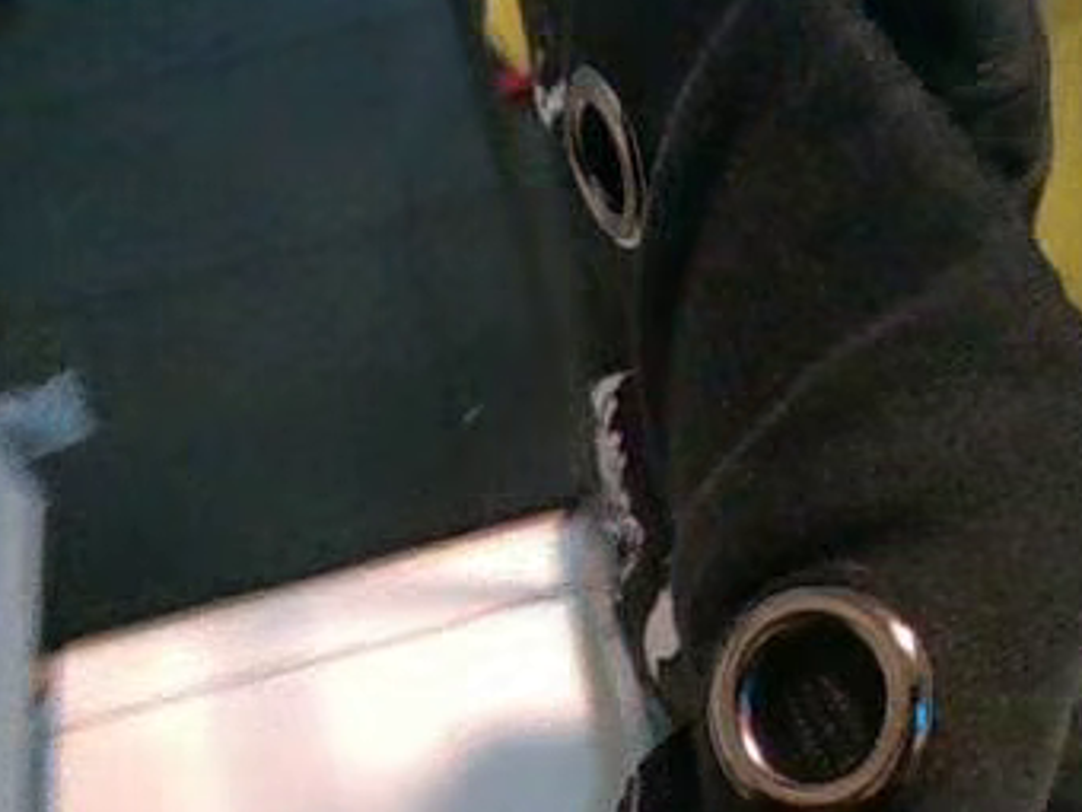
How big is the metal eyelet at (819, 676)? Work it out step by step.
Actual span ≈ 1.2 cm
Endpoints: (819, 587), (819, 810)
Span in pixels = 810 - 587 = 223 px
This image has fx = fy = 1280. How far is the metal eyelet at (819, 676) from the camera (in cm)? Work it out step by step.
Distance = focal length × actual span / span in pixels = 1280 × 1.2 / 223 = 6.9 cm
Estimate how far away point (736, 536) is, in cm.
7.6
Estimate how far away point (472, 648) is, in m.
0.91
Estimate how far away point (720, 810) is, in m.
0.07
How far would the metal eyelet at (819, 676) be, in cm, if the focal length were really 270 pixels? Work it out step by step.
Distance = focal length × actual span / span in pixels = 270 × 1.2 / 223 = 1.5 cm
